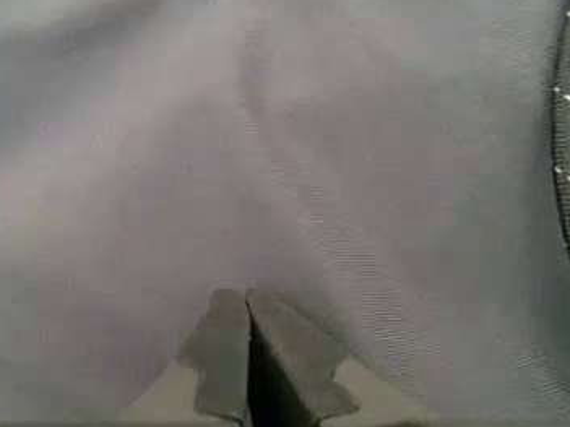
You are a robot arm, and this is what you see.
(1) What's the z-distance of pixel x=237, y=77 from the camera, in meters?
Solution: ~0.119 meters
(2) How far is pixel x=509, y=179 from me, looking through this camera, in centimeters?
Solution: ~11.8 centimeters
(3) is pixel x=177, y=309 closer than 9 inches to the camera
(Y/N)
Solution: Y
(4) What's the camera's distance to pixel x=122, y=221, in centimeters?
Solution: ~11.5 centimeters
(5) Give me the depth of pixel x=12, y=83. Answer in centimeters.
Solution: ~12.4 centimeters
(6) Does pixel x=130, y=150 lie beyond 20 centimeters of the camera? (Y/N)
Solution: N
